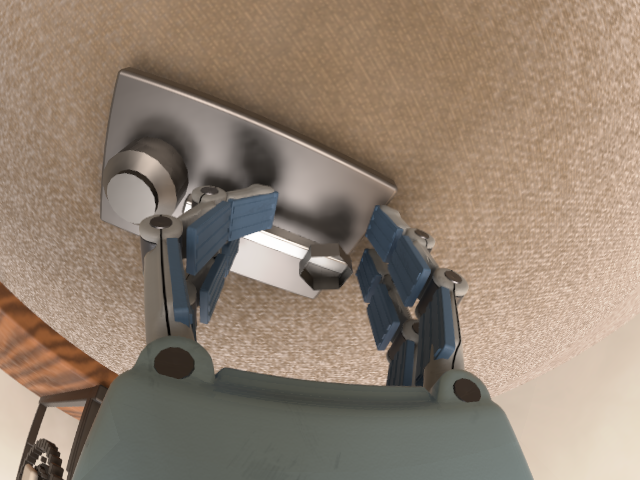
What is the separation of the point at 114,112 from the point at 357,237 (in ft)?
0.498

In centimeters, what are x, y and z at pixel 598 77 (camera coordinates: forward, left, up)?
(10.9, -18.0, 10.5)

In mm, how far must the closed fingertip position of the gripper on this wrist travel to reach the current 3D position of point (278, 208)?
26

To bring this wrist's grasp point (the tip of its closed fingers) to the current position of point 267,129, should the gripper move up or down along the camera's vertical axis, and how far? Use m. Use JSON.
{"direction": "up", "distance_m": 0.053}

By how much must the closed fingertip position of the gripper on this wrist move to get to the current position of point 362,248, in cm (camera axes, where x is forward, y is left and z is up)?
(4.3, -3.4, -0.4)

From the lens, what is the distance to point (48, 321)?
0.852 feet

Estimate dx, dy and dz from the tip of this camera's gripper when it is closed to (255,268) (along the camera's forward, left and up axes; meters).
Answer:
(0.035, 0.034, -0.016)

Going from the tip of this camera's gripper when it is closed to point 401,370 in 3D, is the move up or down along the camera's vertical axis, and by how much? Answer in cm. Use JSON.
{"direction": "down", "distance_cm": 4.5}

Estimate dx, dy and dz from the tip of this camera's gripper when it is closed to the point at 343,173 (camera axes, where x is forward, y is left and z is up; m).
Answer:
(-0.003, -0.018, 0.035)

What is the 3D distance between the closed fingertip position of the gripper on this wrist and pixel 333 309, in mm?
99

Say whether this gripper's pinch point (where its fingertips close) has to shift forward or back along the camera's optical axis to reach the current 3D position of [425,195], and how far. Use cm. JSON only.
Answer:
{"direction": "forward", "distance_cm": 1.9}

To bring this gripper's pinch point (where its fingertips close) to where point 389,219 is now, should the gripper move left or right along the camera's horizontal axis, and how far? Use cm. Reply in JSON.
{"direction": "right", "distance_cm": 4.1}

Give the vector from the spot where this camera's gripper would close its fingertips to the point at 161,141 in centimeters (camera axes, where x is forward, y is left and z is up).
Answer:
(-2.2, 7.2, 5.1)

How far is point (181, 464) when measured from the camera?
0.097 feet

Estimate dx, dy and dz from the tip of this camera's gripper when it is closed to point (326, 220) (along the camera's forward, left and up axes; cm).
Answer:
(1.4, -1.0, 1.3)

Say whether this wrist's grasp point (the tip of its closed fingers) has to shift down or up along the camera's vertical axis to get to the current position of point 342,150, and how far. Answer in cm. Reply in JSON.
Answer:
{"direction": "up", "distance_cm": 4.9}

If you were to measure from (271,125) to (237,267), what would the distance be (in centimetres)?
9.3

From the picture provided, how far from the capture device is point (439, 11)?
0.103m

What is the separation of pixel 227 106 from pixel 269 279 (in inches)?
4.36

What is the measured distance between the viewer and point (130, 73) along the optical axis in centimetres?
10.6
